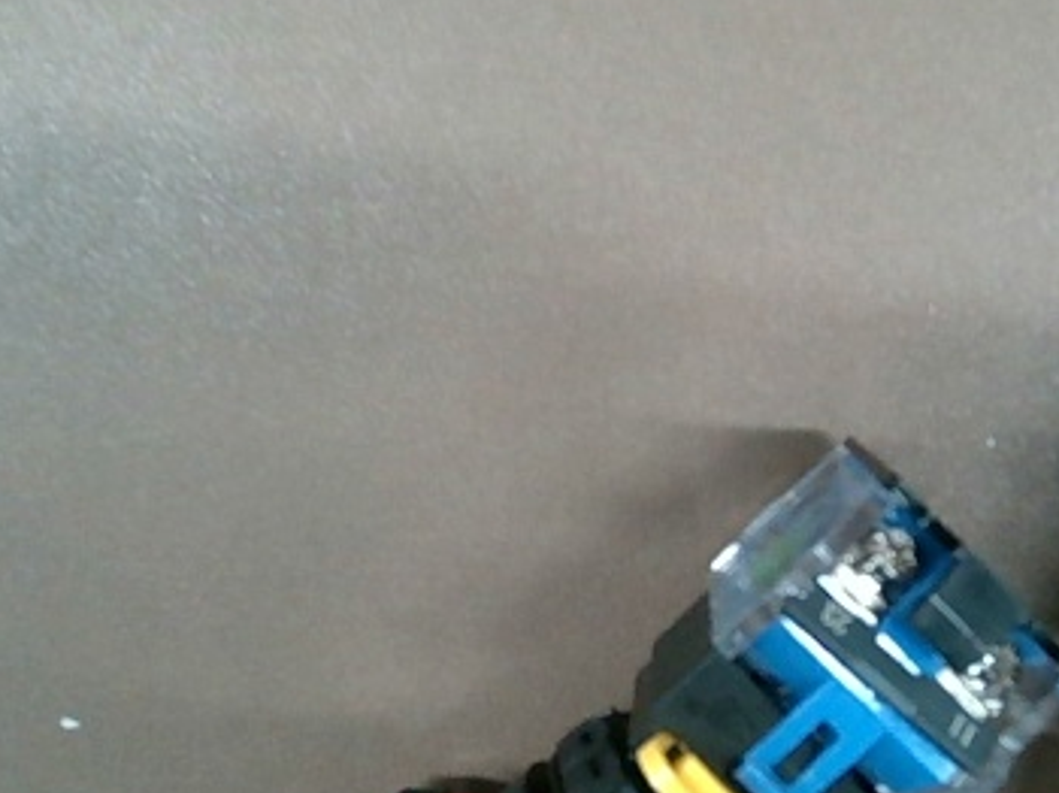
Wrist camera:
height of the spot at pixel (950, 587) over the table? 37 mm.
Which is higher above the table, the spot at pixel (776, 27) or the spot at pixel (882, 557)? The spot at pixel (882, 557).
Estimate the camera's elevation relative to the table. 147 mm.
